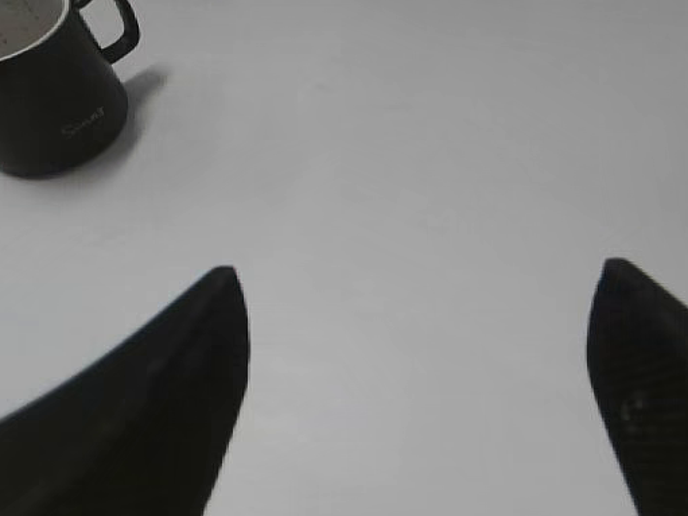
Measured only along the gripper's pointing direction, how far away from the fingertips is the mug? 26.3 cm
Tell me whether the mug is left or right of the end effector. left
